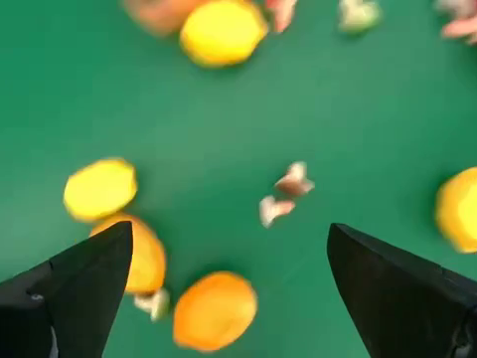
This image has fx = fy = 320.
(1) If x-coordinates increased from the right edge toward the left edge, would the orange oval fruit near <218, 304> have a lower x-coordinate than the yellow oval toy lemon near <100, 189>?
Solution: yes
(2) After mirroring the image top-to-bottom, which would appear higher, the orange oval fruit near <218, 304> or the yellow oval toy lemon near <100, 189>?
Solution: the orange oval fruit
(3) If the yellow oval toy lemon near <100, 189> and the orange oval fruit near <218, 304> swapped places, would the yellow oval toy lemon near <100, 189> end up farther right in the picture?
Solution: yes
